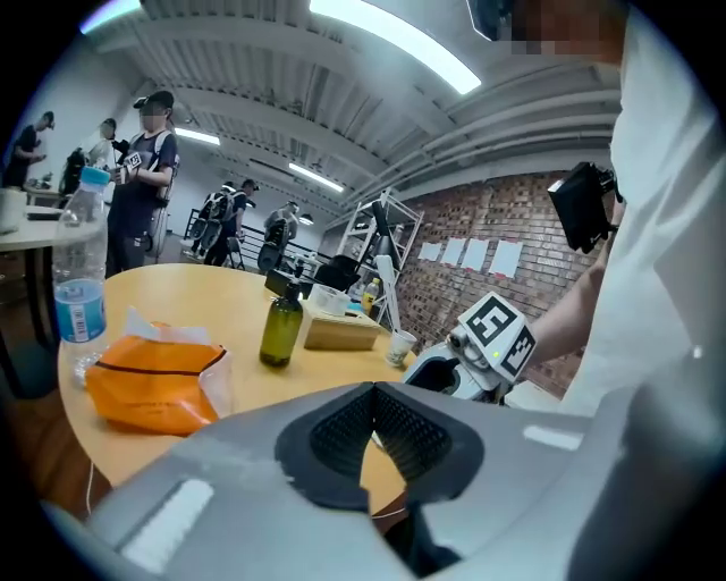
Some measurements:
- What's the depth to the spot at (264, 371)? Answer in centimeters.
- Estimated at 26.4 cm.
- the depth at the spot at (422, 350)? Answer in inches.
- Estimated at 64.6 in.
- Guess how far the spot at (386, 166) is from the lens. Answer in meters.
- The camera is 2.890 m from the spot at (386, 166).
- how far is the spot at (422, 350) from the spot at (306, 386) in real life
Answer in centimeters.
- Close to 155.7 cm.
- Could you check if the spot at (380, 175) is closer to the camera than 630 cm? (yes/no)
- yes
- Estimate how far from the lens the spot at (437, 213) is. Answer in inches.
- Approximately 80.4 in.
